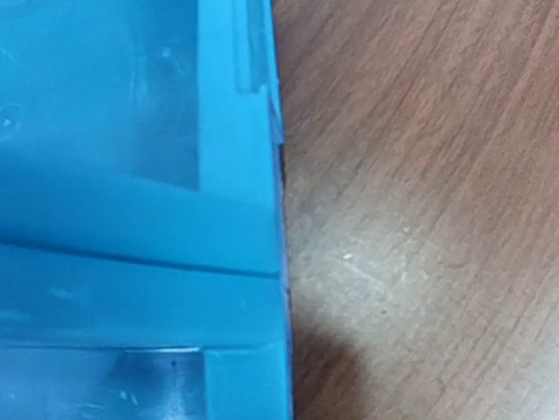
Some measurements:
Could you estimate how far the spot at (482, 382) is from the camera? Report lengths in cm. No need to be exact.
about 13 cm
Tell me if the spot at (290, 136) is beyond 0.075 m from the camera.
yes
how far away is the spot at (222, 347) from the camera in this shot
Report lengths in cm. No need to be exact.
about 7 cm
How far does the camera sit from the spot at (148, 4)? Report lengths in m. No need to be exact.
about 0.17 m
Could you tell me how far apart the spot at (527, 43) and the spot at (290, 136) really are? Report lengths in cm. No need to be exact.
about 10 cm
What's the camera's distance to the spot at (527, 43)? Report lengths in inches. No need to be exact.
about 6 in
